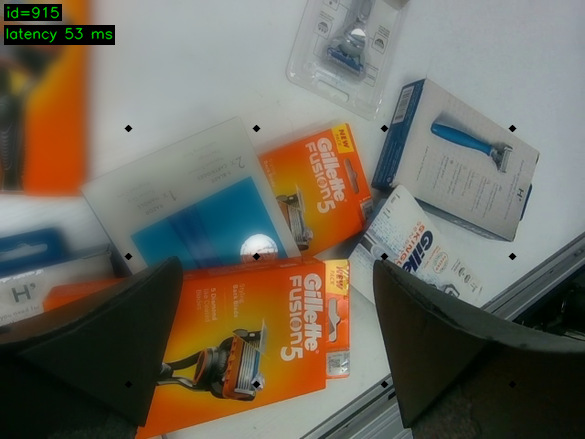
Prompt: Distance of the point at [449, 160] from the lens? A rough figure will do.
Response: 0.36 m

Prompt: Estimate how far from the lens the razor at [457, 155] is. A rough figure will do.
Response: 0.36 m

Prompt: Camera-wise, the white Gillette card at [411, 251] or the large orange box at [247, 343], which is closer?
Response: the large orange box

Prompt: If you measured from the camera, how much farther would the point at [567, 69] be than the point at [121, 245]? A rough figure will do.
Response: 0.25 m

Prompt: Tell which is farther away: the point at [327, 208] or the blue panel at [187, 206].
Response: the point at [327, 208]

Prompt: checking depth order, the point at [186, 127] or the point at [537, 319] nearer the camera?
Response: the point at [186, 127]

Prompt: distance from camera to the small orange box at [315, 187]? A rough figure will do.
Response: 0.32 m

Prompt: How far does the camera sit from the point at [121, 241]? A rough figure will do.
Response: 0.23 m

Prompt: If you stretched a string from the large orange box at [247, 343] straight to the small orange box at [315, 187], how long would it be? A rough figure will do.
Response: 0.14 m

